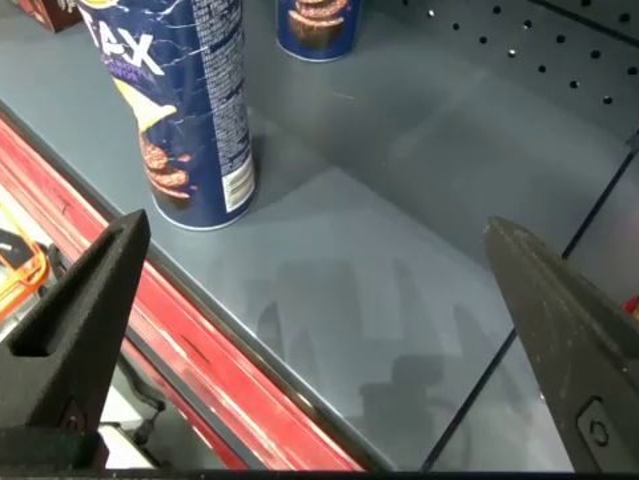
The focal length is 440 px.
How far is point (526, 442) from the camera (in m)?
0.210
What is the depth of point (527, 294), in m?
0.097
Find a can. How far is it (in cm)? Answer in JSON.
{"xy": [318, 22], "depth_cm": 32.2}
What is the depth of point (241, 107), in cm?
19.8
